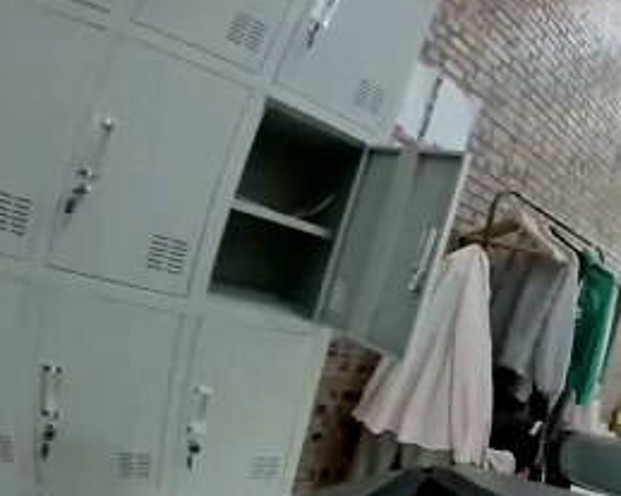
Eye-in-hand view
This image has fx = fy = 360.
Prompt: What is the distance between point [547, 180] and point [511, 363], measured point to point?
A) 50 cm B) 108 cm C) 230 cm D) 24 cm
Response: B

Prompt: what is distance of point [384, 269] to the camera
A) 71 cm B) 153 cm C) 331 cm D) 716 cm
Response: A

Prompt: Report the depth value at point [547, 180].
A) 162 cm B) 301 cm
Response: A

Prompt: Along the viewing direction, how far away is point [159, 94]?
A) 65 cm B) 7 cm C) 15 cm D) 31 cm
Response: A

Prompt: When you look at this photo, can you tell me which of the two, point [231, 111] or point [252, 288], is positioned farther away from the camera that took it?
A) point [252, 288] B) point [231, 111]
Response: A

